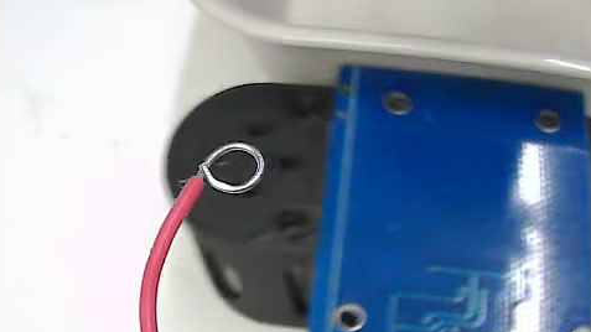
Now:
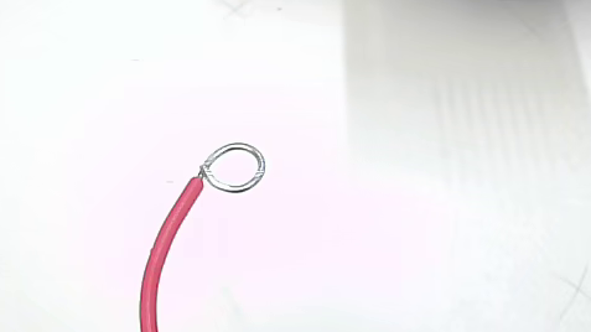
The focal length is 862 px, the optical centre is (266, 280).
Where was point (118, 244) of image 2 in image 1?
out of view
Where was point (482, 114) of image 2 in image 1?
out of view
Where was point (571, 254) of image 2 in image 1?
out of view
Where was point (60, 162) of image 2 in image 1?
out of view
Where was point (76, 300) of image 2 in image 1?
out of view
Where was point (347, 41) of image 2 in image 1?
out of view
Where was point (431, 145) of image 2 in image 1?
out of view
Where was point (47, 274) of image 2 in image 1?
out of view
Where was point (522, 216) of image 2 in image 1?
out of view
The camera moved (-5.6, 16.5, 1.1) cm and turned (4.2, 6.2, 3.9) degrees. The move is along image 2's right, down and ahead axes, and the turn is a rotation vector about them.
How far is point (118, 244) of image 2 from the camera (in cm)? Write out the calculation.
Same point in image 1: out of view, so can't triangulate
Depth by eye ≈ 26.7 cm
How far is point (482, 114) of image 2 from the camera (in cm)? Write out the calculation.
Same point in image 1: out of view, so can't triangulate
Depth by eye ≈ 28.2 cm
